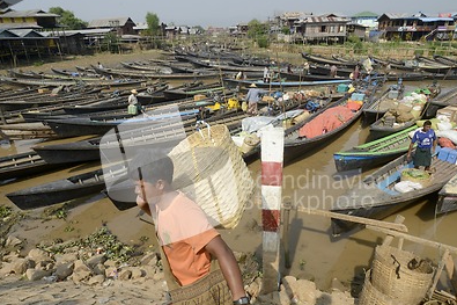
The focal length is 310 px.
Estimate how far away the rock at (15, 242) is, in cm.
658.6
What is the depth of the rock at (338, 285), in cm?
550.0
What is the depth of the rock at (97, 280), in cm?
500.2
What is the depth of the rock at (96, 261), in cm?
567.4
